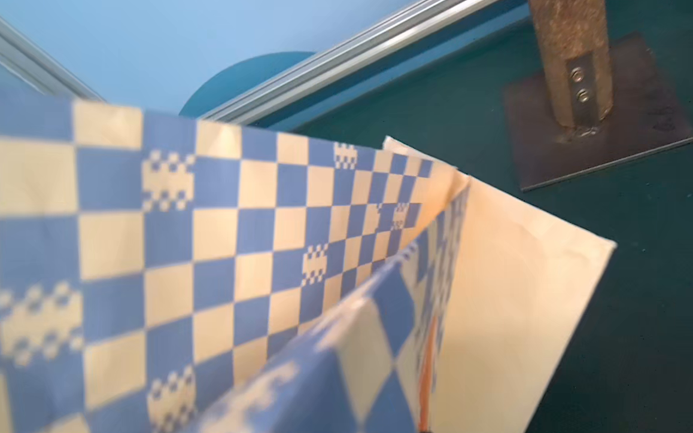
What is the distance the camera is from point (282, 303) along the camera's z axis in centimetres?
9.5

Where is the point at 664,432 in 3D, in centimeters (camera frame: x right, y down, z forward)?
(19.6, 12.4, 22.3)

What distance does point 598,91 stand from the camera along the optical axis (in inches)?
13.05

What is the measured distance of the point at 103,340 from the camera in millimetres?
72

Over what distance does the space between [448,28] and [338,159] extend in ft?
1.609

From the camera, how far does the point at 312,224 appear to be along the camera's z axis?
0.098m

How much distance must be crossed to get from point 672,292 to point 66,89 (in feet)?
2.630

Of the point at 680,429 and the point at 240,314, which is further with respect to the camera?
the point at 680,429

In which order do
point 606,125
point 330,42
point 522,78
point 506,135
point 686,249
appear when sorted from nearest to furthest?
point 686,249, point 606,125, point 506,135, point 522,78, point 330,42

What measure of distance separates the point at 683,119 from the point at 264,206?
384mm

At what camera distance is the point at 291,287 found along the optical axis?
0.097m

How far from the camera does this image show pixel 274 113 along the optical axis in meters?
0.644

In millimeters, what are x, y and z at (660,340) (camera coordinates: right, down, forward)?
(213, 78, 247)

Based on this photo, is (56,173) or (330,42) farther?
(330,42)

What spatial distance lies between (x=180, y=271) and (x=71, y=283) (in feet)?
0.058

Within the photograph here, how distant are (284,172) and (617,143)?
359mm

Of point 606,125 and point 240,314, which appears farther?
point 606,125

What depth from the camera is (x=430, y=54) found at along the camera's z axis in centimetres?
55.6

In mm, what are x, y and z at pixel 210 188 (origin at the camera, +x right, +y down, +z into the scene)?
(-27, -5, 86)

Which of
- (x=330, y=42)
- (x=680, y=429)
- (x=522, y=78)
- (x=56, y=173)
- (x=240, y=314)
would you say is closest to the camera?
(x=56, y=173)

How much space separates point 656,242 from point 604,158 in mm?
89

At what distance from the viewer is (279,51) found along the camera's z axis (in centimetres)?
59.8

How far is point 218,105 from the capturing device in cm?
68.5
